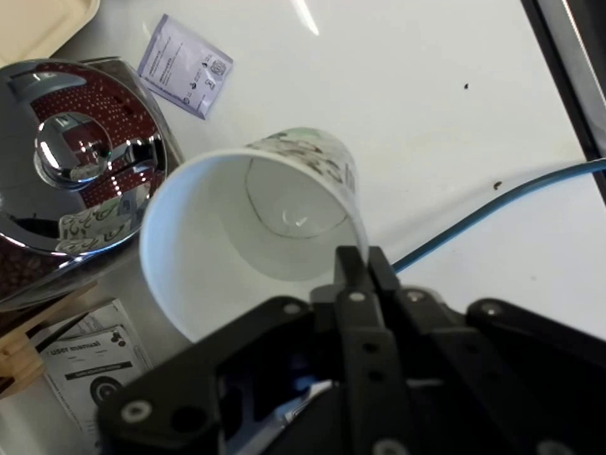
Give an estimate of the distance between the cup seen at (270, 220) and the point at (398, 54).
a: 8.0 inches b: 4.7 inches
a
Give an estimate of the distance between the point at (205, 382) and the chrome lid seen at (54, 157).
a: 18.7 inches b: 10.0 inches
b
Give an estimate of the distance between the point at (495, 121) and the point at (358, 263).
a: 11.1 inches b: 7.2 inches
a
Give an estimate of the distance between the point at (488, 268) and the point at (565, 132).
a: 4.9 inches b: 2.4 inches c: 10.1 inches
a
